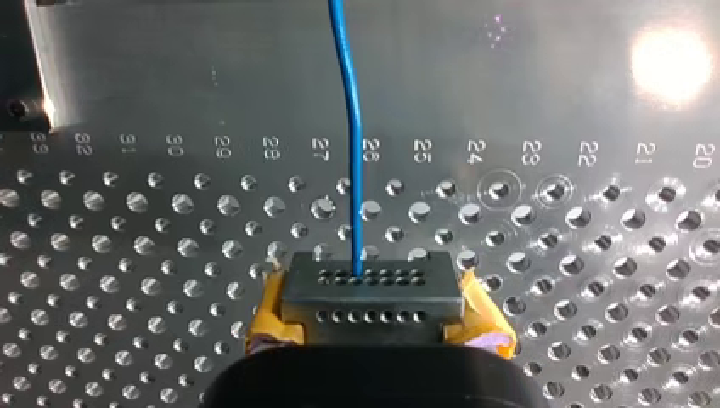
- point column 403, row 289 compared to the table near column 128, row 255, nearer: point column 403, row 289
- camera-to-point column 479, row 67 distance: 7.2in
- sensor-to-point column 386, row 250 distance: 8.4in
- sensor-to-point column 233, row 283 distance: 9.0in
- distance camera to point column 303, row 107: 7.8in
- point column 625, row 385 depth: 8.7in
